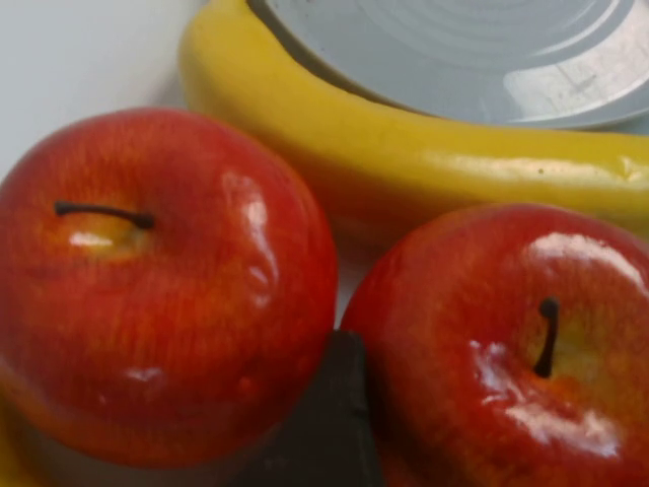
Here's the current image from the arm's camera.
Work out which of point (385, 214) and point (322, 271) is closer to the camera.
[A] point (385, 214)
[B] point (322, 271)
B
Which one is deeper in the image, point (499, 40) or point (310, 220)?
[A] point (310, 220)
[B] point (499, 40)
B
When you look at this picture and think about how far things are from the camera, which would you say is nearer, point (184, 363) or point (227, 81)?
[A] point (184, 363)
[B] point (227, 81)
A
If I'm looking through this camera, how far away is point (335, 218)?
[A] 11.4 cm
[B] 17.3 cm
B
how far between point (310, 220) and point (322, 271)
1.1 cm.
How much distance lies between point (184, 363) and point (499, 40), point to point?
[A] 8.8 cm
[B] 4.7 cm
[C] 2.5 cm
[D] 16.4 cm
D
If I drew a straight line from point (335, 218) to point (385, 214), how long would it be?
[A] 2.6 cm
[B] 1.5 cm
B
